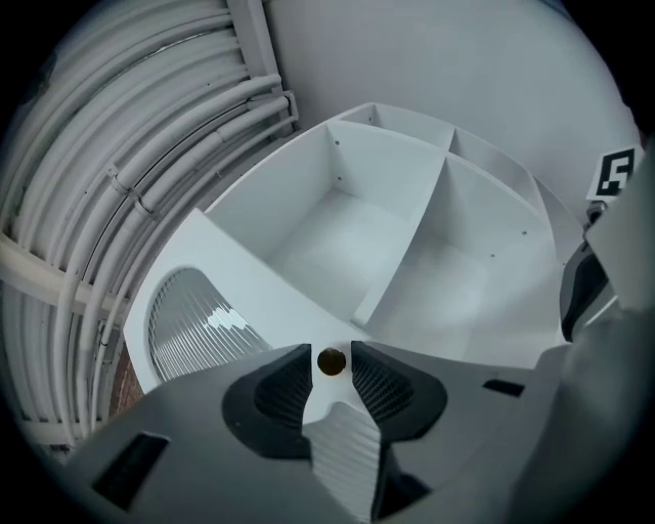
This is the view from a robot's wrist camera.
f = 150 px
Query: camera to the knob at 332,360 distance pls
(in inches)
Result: 4 in.
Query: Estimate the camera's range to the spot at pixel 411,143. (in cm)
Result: 27 cm.
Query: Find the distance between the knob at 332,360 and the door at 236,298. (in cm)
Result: 11 cm.
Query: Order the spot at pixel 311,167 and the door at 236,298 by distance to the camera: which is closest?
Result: The door at 236,298.
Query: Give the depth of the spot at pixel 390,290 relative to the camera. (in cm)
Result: 38 cm.
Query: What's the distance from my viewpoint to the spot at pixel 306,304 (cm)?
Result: 14 cm.
